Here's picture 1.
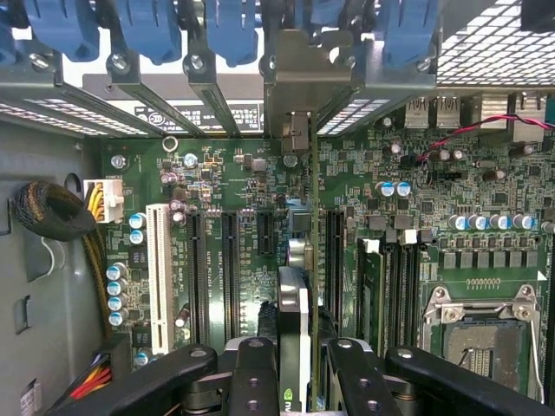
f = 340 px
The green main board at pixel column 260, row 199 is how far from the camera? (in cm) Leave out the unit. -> 20.3
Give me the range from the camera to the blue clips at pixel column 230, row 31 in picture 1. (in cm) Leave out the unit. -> 7.9
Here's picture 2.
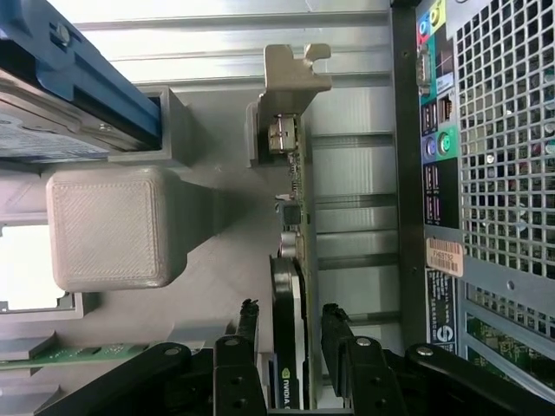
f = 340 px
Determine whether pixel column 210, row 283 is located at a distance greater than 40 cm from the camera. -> No.
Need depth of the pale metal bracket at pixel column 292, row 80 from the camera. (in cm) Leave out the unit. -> 9.6
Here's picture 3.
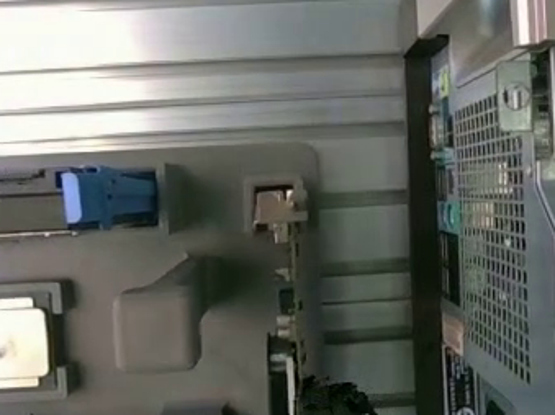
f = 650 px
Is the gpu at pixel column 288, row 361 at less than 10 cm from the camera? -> No.
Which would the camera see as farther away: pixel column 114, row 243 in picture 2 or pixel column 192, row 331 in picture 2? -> pixel column 192, row 331 in picture 2
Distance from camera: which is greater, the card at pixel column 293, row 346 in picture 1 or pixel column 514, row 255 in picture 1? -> pixel column 514, row 255 in picture 1
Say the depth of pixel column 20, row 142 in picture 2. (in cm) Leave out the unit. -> 14.5
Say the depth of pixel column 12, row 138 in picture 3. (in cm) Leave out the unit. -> 37.4
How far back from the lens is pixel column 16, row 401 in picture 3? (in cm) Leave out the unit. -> 35.7
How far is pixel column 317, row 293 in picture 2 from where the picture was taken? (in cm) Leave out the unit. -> 22.6
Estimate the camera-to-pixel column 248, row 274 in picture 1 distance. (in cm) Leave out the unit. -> 20.6
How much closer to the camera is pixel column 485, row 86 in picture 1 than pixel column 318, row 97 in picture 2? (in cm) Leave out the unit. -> 5.6
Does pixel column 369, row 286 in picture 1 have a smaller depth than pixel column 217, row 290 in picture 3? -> Yes.
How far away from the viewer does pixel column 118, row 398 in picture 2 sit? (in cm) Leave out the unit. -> 7.7
